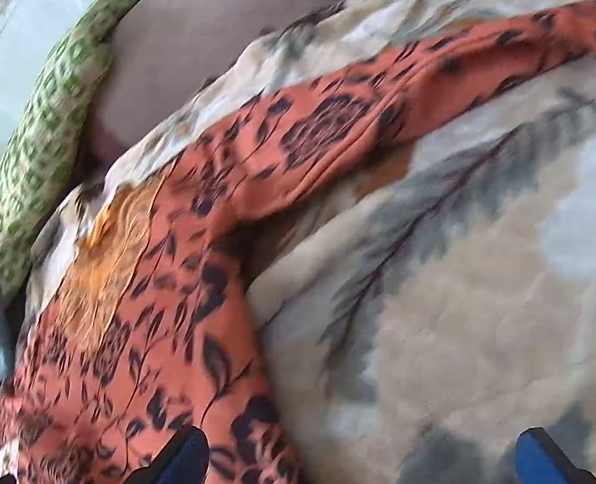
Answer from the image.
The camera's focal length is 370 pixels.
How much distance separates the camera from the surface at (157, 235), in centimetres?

About 33.7 centimetres

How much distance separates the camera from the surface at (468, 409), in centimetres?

About 12.2 centimetres

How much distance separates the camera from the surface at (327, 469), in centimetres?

About 14.2 centimetres

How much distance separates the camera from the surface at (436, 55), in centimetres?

About 18.4 centimetres

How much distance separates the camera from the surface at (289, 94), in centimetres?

About 32.3 centimetres

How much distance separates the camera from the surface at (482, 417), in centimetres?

About 11.7 centimetres

